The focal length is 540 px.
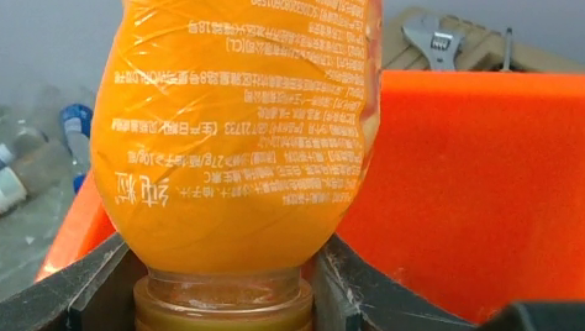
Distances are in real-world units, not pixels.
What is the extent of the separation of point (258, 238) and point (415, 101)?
0.229 m

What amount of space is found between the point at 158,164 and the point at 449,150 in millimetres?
261

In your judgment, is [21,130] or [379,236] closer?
[379,236]

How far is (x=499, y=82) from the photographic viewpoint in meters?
0.305

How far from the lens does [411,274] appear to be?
16.23 inches

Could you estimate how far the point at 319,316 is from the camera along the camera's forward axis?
0.372 feet

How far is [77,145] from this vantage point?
30.52 inches

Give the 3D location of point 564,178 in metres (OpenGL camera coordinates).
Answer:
(0.157, -0.007, -0.322)

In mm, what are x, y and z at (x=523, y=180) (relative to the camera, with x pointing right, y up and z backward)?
(137, -9, -330)

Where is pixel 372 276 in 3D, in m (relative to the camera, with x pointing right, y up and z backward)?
(0.015, -0.020, -0.100)

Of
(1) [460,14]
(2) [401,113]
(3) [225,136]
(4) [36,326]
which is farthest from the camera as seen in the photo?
(1) [460,14]

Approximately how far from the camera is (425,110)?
1.022ft

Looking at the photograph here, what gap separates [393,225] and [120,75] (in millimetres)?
306

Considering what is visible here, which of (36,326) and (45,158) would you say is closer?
(36,326)

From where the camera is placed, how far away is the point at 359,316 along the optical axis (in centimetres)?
7.9

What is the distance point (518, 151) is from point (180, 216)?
270mm

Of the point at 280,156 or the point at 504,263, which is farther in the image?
the point at 504,263

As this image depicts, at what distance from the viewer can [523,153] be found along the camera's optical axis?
319 millimetres

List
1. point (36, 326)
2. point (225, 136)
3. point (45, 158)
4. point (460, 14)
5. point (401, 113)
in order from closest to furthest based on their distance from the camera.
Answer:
1. point (36, 326)
2. point (225, 136)
3. point (401, 113)
4. point (460, 14)
5. point (45, 158)

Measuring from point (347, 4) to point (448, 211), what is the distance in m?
0.275

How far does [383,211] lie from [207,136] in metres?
0.290

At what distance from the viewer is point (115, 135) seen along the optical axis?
0.316 ft

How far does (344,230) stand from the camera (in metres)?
0.390
